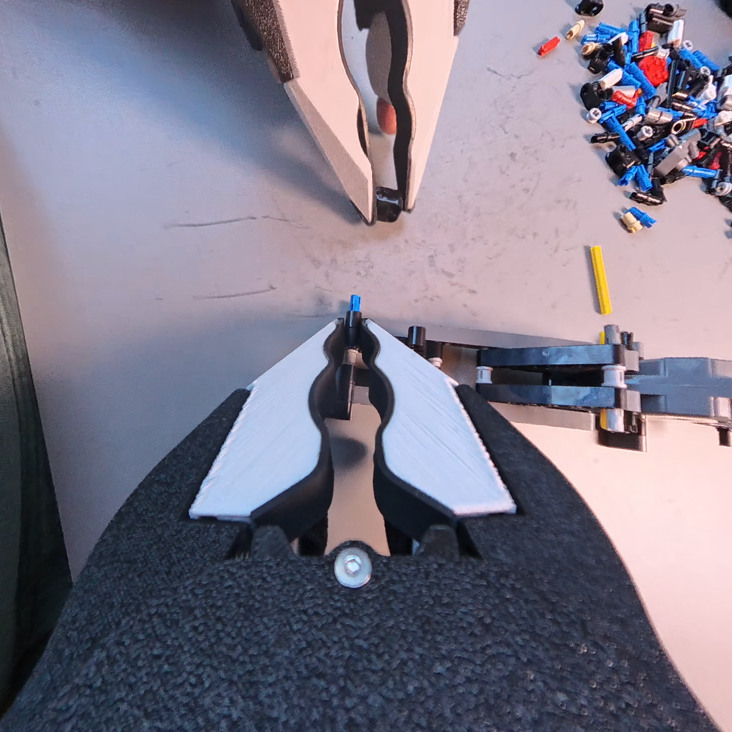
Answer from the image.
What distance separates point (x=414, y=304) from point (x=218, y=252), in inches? 3.9 in
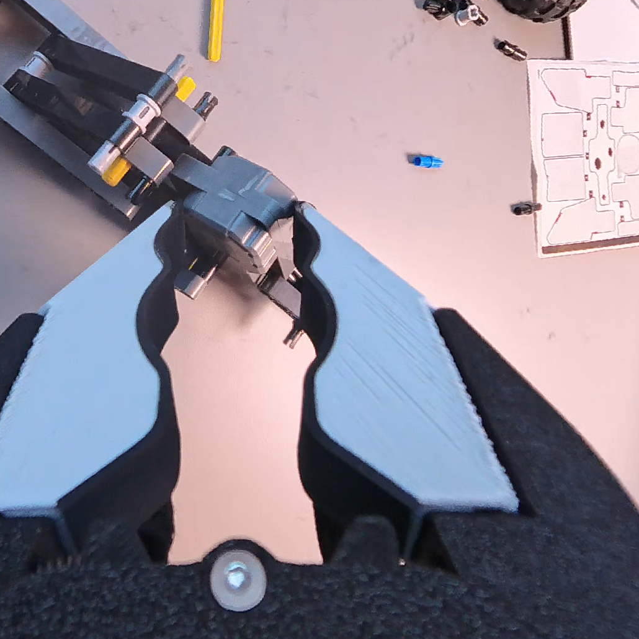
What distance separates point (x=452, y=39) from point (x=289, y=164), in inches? 4.4 in
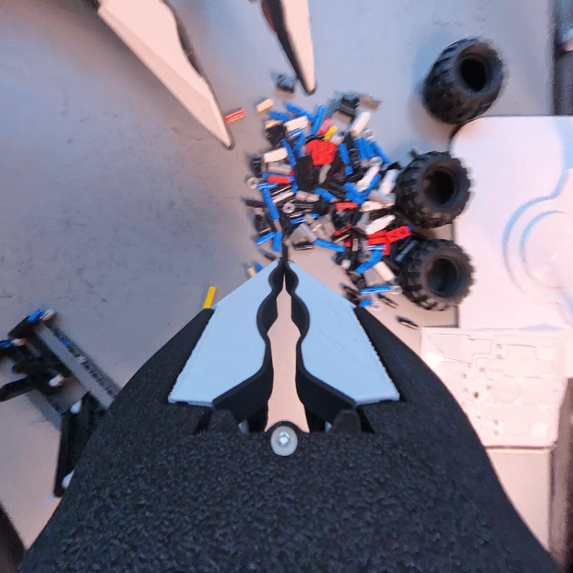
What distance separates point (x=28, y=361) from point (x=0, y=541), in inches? 5.6 in
